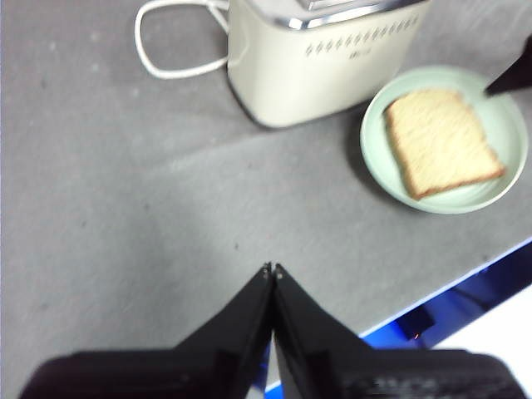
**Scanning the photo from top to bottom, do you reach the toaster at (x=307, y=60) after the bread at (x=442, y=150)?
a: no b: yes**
a

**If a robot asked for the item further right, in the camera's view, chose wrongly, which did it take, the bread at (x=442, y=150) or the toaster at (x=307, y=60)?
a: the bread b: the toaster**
b

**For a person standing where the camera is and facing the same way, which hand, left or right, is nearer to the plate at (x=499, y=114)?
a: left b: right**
b

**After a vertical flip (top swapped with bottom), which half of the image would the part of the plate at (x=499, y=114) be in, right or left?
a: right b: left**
a

